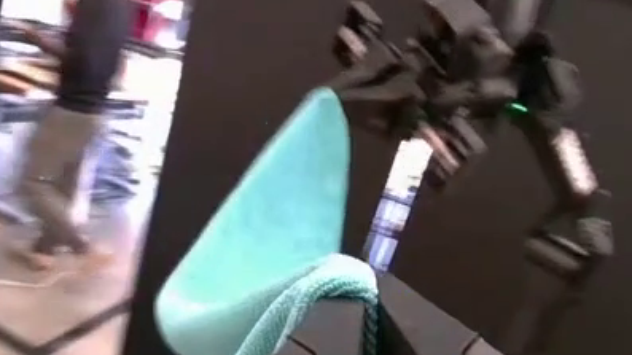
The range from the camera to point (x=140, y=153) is 424.6 centimetres.
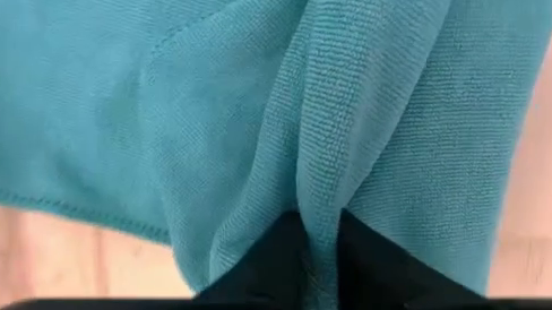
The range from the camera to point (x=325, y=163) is 9.3 centimetres.
